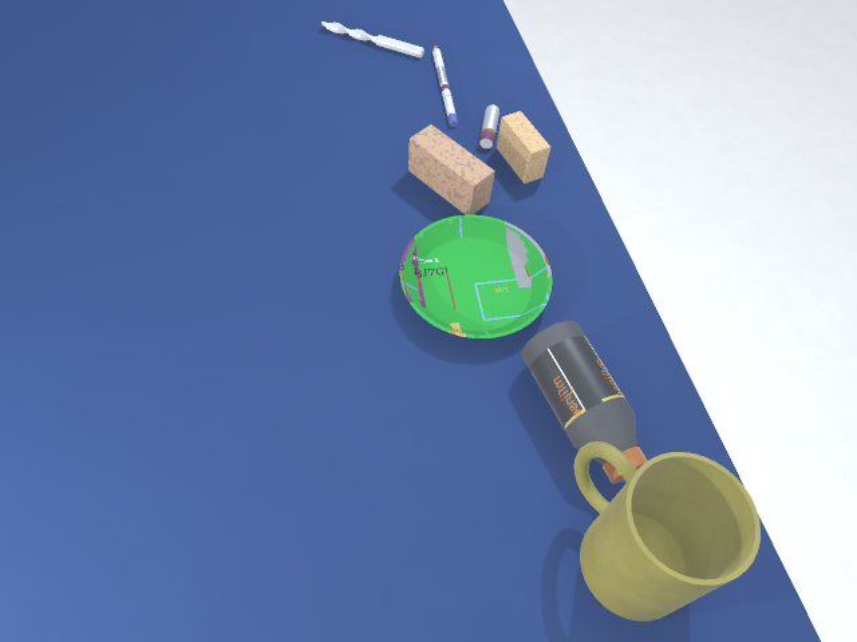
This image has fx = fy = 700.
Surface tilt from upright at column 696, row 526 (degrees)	0
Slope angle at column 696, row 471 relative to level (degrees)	90
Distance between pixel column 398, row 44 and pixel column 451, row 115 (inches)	4.8
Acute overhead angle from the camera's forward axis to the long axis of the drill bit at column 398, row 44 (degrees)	73
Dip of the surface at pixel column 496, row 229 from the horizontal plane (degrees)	48
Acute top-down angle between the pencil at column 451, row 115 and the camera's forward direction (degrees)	13
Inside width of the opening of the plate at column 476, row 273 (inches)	4.9
